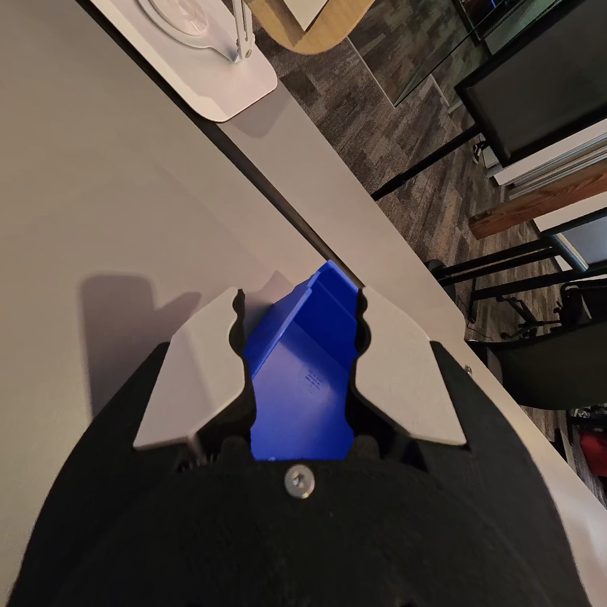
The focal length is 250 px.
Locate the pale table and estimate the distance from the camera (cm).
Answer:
(115, 197), 22.2 cm

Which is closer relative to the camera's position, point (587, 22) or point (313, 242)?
point (313, 242)

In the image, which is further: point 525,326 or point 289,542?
point 525,326

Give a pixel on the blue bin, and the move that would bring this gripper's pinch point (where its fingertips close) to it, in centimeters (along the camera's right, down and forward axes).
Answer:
(302, 377), offset (0.0, 9.0, 14.3)

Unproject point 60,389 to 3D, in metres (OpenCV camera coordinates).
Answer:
(-0.171, 0.060, 0.179)

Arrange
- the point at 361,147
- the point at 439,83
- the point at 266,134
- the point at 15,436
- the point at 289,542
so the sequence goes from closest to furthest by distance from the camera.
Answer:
the point at 289,542 → the point at 15,436 → the point at 266,134 → the point at 361,147 → the point at 439,83

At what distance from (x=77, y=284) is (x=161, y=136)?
0.167 metres

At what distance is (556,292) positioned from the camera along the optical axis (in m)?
4.049

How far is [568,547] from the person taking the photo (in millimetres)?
45

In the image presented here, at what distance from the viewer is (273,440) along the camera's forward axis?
0.842ft

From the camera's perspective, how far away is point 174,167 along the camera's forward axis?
0.257 metres

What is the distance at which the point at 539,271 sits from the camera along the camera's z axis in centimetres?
372.4

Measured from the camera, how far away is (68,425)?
0.178 metres

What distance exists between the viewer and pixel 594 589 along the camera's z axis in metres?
0.711

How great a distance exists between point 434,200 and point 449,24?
3868mm

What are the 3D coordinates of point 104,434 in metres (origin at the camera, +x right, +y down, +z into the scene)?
(-0.049, 0.032, 0.062)

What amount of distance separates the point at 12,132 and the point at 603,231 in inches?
33.68

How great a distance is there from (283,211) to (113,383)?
0.253m

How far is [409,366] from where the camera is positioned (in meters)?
0.081
